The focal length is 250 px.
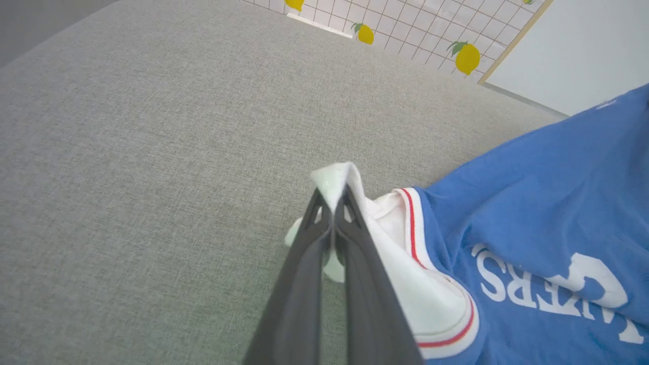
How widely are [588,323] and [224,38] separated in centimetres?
40.9

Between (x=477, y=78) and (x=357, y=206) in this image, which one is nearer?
(x=357, y=206)

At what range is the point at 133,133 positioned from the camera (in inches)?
6.88

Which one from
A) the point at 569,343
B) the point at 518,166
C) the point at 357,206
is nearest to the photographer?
the point at 357,206

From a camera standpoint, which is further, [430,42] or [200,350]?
[430,42]

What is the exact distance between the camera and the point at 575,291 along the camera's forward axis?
6.65 inches

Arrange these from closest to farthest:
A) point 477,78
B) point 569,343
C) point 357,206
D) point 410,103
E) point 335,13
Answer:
point 357,206 → point 569,343 → point 410,103 → point 335,13 → point 477,78

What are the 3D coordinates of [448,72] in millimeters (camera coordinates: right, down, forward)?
(426, -341, 825)

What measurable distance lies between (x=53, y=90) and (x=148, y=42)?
94 mm

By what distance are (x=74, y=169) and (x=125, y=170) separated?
0.031m

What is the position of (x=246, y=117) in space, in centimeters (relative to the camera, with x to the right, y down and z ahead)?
(-6.4, -4.6, 20.4)

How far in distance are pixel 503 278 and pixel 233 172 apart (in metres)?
0.206

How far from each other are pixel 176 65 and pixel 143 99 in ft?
0.167

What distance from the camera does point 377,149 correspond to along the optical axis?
8.51 inches

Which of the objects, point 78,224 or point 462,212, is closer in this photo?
point 78,224

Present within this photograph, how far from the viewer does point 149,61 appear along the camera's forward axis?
22.1 centimetres

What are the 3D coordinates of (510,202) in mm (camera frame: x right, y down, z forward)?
(143, 23, 184)

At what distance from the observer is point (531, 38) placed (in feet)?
2.781

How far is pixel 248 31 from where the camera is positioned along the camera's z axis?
283 millimetres

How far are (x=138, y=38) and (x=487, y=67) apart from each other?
0.934m

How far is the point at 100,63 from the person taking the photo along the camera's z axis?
210mm

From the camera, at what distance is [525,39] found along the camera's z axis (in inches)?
33.52

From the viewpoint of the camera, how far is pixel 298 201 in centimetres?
17.2
